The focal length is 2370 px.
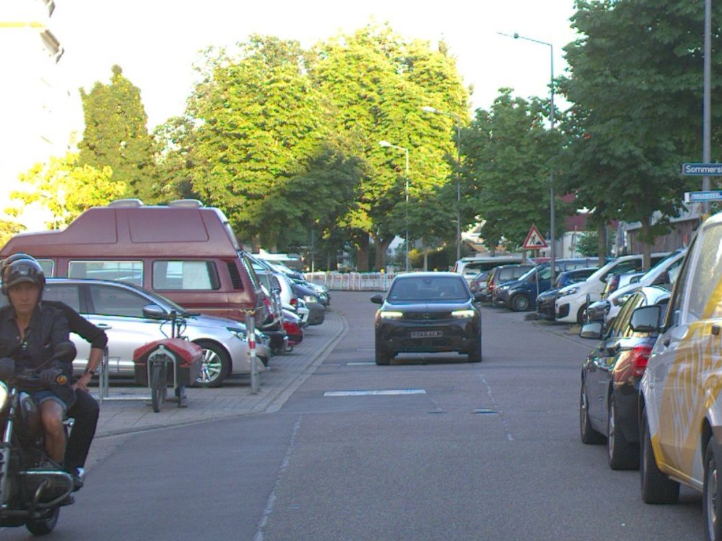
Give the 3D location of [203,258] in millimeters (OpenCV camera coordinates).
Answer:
(-2263, -173, 34257)

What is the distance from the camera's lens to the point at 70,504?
1379 centimetres

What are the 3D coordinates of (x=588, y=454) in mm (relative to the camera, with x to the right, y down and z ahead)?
(1876, 1514, 19475)

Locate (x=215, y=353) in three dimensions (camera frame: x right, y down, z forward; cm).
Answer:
(-162, 92, 2652)

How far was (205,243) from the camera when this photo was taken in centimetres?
3438

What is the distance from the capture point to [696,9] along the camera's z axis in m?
41.3

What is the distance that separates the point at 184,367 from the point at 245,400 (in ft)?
6.75

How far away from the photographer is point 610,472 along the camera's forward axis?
17.8 m

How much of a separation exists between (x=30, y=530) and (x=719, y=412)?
3938 millimetres

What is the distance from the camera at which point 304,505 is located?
1539cm

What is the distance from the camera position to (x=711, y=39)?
41570 mm

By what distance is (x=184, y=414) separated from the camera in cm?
2553

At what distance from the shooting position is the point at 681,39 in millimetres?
41932

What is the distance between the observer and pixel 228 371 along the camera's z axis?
31.6m
